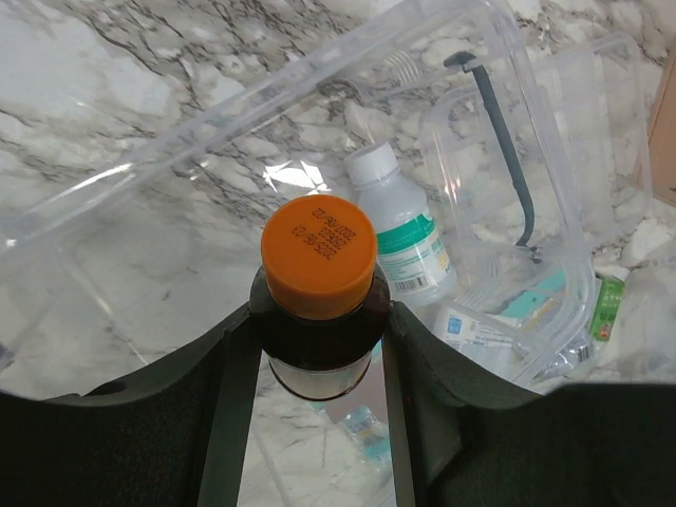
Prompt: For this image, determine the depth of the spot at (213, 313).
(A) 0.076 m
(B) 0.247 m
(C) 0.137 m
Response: B

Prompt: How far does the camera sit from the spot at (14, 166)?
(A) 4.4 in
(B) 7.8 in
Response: B

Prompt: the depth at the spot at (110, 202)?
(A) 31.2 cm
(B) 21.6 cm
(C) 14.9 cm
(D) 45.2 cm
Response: B

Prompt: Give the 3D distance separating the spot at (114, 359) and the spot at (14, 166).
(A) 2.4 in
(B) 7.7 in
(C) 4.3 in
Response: C

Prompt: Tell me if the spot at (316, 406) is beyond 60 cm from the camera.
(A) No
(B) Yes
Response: A

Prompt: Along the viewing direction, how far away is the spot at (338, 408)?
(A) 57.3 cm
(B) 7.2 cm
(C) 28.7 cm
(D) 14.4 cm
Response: C

